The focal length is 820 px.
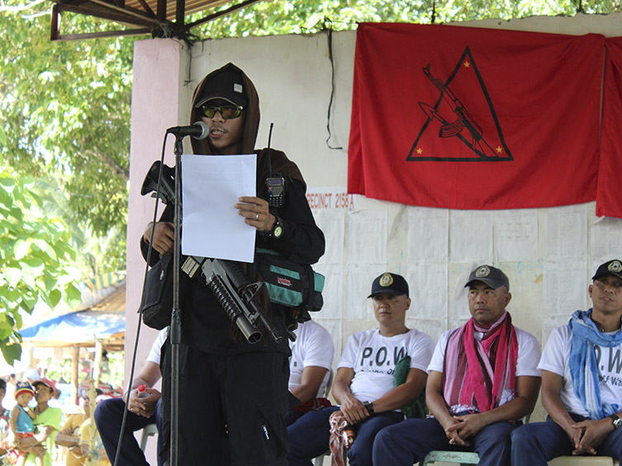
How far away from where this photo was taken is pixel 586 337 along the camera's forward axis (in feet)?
13.8

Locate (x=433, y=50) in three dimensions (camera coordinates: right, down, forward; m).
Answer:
(0.81, -1.21, 5.38)

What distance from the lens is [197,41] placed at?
6.14 meters

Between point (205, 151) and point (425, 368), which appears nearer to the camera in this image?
point (205, 151)

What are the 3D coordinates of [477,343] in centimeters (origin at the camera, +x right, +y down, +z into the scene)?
(92, 61, 450)

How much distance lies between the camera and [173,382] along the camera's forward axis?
2496 millimetres

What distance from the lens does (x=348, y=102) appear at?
5.70 m

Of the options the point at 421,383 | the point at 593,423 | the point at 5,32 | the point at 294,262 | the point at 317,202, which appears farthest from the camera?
the point at 5,32

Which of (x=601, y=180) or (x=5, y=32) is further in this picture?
(x=5, y=32)

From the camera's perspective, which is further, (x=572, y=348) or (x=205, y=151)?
(x=572, y=348)

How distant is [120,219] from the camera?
1241cm

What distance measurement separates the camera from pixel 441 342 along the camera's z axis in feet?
15.2

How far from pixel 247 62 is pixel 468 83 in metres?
1.66

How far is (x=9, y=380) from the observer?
1376 cm

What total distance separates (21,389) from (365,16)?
210 inches

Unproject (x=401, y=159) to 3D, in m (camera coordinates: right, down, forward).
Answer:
(0.60, -0.49, 5.41)

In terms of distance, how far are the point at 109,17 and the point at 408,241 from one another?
275 cm

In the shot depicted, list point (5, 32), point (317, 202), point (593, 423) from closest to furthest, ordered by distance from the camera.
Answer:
1. point (593, 423)
2. point (317, 202)
3. point (5, 32)

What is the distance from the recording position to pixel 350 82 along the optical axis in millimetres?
5689

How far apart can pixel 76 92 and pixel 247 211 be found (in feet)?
26.9

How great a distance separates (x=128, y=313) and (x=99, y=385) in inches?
253

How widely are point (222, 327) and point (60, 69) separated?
27.8ft

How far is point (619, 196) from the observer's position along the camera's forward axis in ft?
16.0
